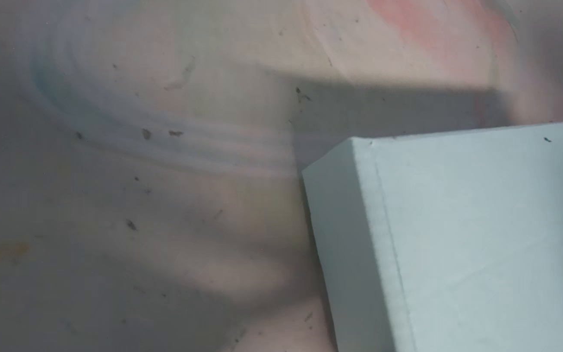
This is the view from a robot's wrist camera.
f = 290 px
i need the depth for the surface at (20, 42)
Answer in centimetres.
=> About 10.5 cm from the camera.
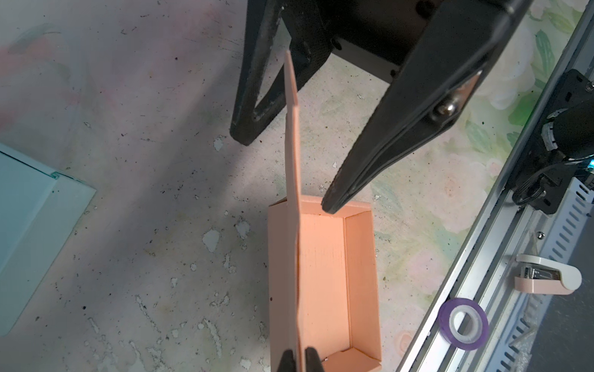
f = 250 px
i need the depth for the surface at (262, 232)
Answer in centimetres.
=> About 28.1 cm from the camera.
